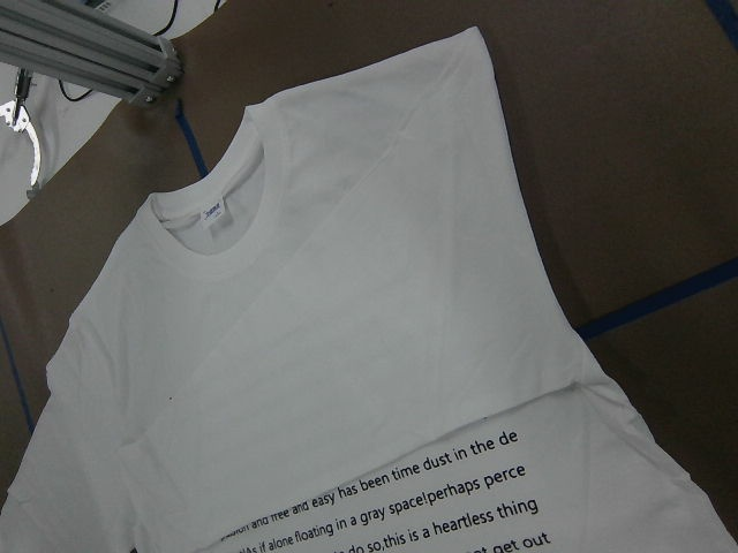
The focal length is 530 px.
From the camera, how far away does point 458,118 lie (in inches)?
15.31

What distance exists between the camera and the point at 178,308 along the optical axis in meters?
0.53

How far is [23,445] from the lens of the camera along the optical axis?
666mm

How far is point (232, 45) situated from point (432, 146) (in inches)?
9.02

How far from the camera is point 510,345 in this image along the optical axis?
37.2cm

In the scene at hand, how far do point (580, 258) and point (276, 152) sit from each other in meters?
0.27

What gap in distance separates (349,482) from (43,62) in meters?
0.43

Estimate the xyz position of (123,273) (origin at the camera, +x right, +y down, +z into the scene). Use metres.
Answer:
(-0.263, -0.001, 0.569)

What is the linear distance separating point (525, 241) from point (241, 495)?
347 mm

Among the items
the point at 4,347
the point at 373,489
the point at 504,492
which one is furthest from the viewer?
the point at 4,347

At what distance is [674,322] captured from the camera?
1.077 feet

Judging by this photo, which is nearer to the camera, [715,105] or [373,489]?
[715,105]

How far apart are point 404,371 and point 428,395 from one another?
26 mm

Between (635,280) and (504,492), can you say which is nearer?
(635,280)

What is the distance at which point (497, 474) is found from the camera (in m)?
0.38

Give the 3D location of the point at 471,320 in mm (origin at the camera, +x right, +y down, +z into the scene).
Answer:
(73, 33, 387)

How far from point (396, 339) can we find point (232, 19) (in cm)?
33.1

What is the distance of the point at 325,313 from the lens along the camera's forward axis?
447mm

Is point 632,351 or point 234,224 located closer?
point 632,351

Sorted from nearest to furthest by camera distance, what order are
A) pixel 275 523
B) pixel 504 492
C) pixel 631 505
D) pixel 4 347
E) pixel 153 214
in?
pixel 631 505
pixel 504 492
pixel 275 523
pixel 153 214
pixel 4 347

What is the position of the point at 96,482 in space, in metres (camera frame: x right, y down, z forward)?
(-0.308, 0.234, 0.598)

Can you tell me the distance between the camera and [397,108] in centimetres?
41.3

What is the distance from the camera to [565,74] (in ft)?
1.17
